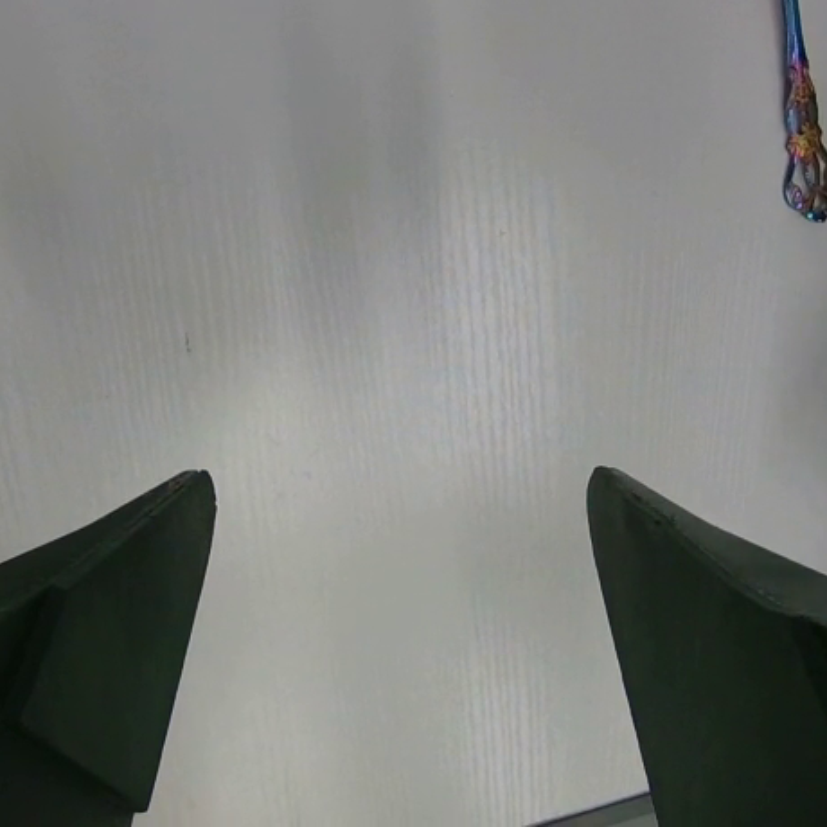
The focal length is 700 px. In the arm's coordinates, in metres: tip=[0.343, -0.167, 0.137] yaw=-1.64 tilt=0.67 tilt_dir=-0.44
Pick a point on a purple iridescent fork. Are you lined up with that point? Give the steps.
Purple iridescent fork: pixel (809, 178)
Spot straight below the gripper: (316, 373)
Offset right in the image ~ 0.206 m
Offset up in the image ~ 0.069 m
Image right, in the arm's axes = (cos(yaw), sin(yaw)) = (cos(-1.64), sin(-1.64)) = (-0.069, -0.998)
Image up, in the arm's axes = (-sin(yaw), cos(yaw)) = (0.998, -0.069)
Move = offset right * image right + offset up * image up = 0.206 * (-0.069, -0.998) + 0.069 * (0.998, -0.069) = (0.055, -0.210) m
Goal = tip + move = (0.343, -0.167) + (0.055, -0.210) = (0.398, -0.377) m
Distance to move = sqrt(0.055**2 + (-0.210)**2) = 0.217 m
Lined up (within 0.02 m)? 0.217 >= 0.02, so no
